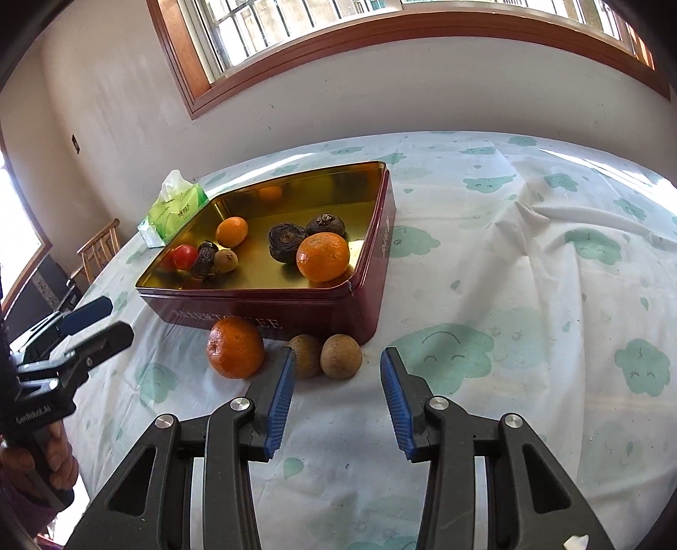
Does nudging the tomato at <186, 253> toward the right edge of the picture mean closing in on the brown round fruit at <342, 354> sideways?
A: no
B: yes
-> B
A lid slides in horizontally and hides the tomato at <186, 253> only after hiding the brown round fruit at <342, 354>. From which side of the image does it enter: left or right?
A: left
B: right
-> B
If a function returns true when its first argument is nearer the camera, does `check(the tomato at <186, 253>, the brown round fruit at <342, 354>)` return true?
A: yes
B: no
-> B
